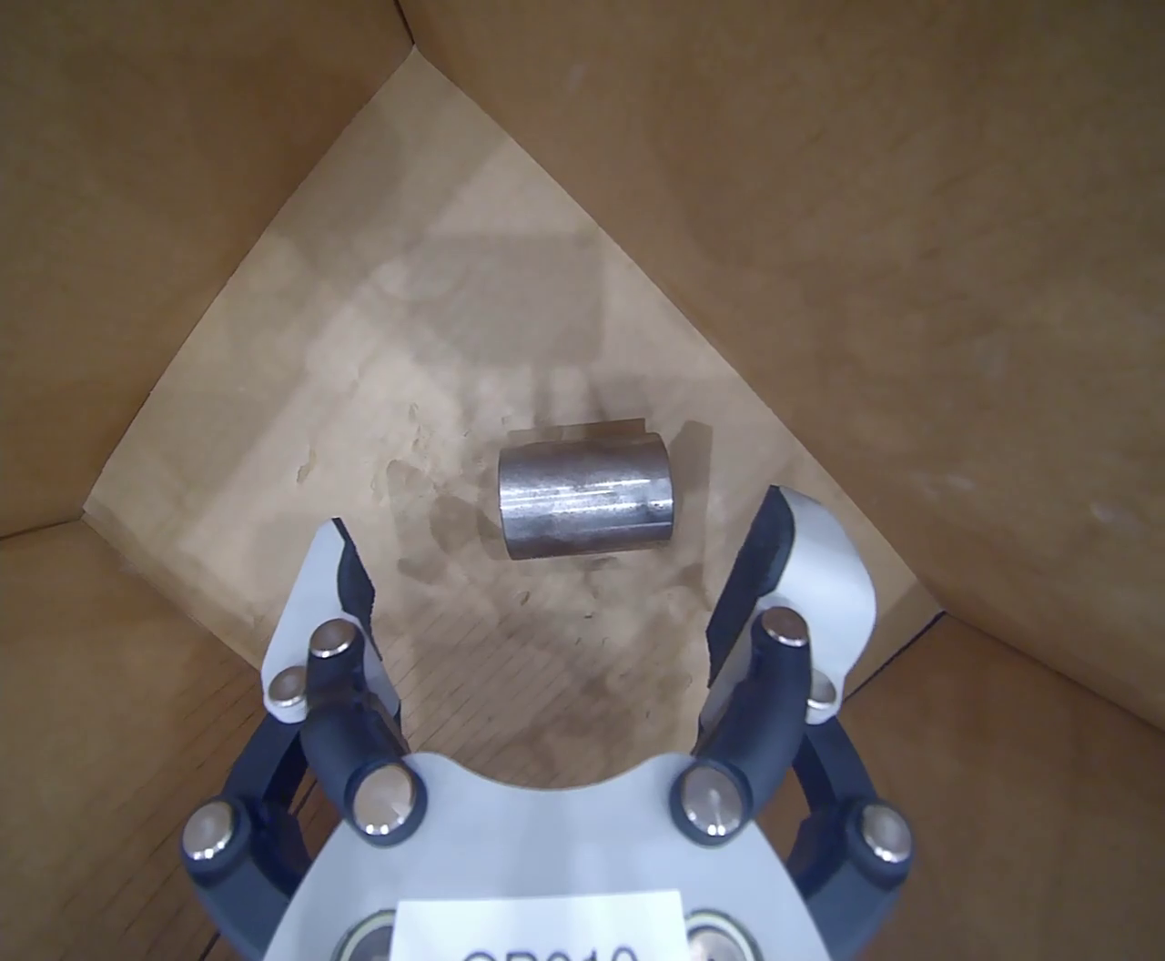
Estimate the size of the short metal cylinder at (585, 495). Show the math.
Real size: about 5.1 cm
Endpoints: (500, 503), (672, 488)
Size in the image = sqrt((672 - 500)^2 + (503 - 488)^2) = 173 px
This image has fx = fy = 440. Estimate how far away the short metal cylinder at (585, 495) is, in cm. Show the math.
Distance from the camera = focal length * real size / size in the image = 440 * 5.1 / 173 = 13.0 cm
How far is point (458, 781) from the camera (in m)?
0.061
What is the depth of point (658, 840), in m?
0.056
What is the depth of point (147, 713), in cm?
14.1
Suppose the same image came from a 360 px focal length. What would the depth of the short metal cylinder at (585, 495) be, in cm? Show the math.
Distance from the camera = focal length * real size / size in the image = 360 * 5.1 / 173 = 10.6 cm
